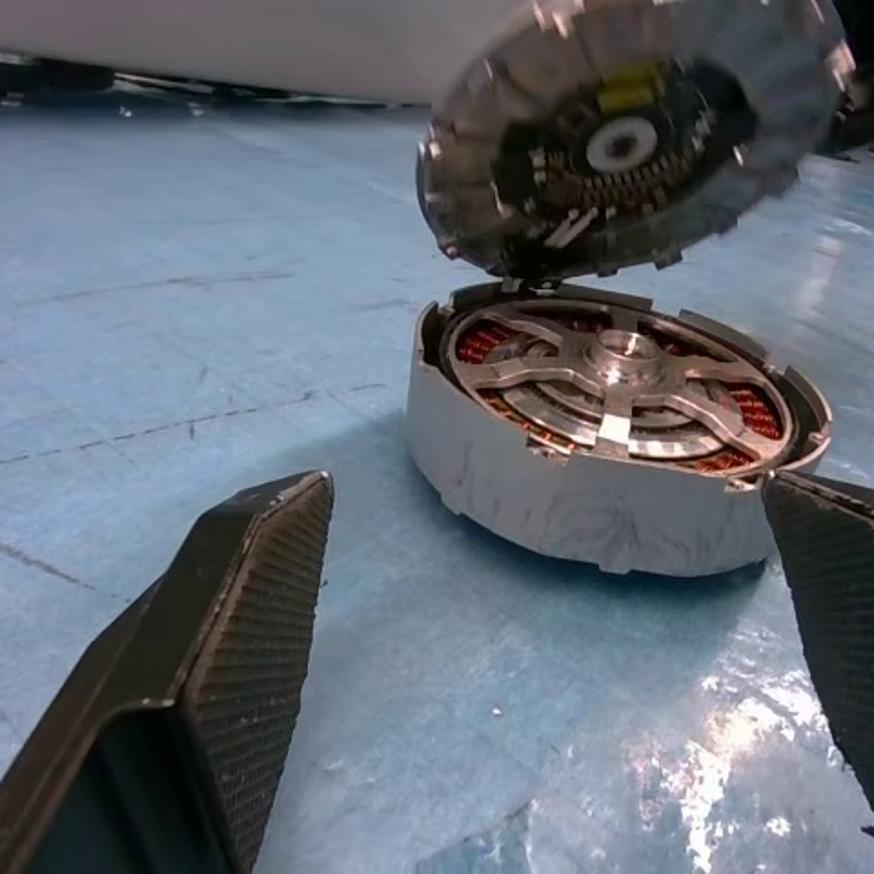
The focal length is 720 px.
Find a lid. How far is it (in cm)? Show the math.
Pixel: (618, 132)
Edge pixels: (426, 140), (820, 140)
Size in pixels = 820 - 426 = 394 px
Actual size: about 8.1 cm
Distance = focal length * actual size / size in pixels = 720 * 8.1 / 394 = 14.8 cm
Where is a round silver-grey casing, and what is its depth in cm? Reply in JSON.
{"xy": [609, 510], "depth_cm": 13.2}
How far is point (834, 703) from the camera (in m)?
0.086
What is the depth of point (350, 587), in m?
0.134
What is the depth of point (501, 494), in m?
0.138
